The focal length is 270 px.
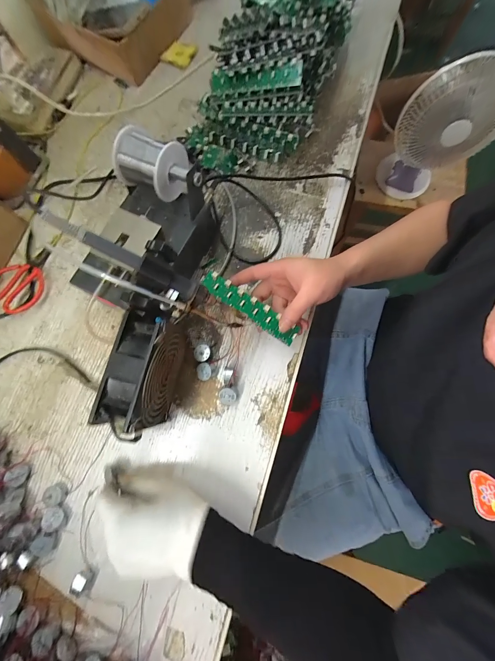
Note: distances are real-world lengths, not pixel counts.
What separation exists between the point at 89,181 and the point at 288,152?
0.335 m

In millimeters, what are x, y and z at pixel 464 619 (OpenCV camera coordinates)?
(164, 217, 207)

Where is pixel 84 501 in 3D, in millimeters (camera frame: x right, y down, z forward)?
(-208, 219, 351)

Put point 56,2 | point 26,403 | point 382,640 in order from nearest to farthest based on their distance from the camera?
point 382,640
point 26,403
point 56,2

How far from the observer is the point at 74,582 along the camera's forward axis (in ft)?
1.003

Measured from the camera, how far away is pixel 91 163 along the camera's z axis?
1.581 ft

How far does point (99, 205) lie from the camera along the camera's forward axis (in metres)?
0.449

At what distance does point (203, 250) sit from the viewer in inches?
16.93

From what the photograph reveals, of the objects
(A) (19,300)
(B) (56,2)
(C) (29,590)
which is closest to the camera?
(C) (29,590)

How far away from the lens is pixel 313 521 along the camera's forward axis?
416mm

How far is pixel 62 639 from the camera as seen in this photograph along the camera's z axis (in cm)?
29.7

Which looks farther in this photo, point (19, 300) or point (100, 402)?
point (19, 300)

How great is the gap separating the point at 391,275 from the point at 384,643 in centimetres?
41.2

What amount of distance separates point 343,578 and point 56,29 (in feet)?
3.037

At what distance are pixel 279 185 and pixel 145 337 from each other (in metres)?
0.327

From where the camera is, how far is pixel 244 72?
1.306 feet

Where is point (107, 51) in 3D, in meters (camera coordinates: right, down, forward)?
(-0.237, -0.471, 0.464)

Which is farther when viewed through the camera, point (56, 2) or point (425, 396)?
point (56, 2)

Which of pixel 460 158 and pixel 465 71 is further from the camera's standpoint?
pixel 460 158

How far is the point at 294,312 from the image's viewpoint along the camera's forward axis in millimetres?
332

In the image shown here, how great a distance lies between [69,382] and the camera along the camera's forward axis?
385 mm

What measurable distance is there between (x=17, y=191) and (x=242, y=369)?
494 mm

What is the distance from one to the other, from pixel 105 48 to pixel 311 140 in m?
0.378
